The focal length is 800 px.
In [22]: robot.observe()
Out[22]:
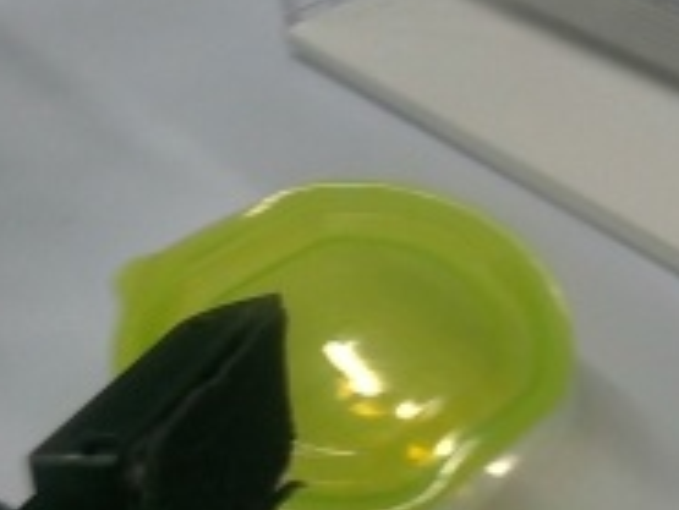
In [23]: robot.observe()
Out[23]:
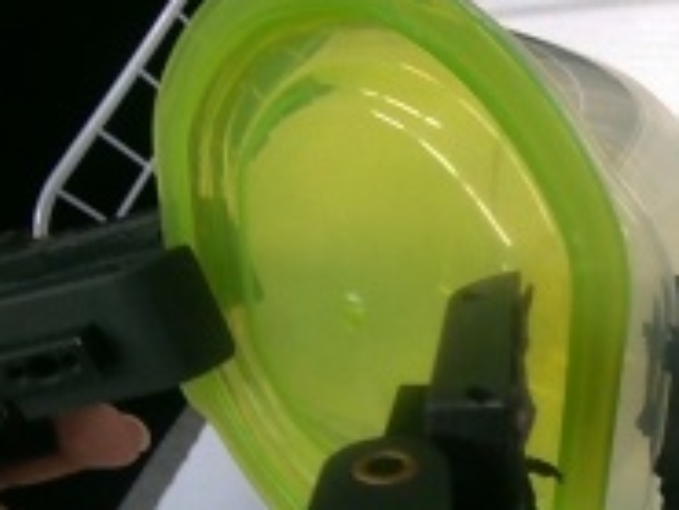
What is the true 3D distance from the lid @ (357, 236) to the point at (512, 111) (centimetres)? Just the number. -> 4.6
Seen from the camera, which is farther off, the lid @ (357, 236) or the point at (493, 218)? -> lid @ (357, 236)
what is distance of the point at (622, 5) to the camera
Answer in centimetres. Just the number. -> 22.7
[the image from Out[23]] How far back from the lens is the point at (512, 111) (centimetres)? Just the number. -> 9.9
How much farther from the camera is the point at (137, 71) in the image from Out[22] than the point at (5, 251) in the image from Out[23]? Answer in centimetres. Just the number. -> 21.7
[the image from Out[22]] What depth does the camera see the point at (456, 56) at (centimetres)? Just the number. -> 37.3
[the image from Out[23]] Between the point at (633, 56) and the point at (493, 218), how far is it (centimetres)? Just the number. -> 13.3
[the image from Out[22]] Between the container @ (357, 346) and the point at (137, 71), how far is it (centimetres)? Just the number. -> 25.2
